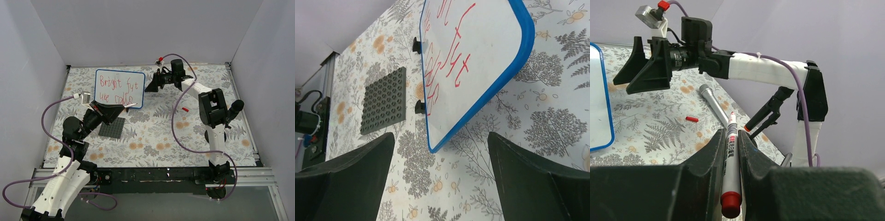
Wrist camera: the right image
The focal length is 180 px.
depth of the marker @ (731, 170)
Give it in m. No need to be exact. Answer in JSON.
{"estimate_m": 0.10}
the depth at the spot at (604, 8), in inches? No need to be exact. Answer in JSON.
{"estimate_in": 22}
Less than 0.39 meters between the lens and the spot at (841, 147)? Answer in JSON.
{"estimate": false}
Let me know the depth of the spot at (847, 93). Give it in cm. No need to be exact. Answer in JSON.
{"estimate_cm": 70}
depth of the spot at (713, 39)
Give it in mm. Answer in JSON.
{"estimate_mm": 928}
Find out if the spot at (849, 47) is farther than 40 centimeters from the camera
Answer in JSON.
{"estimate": true}
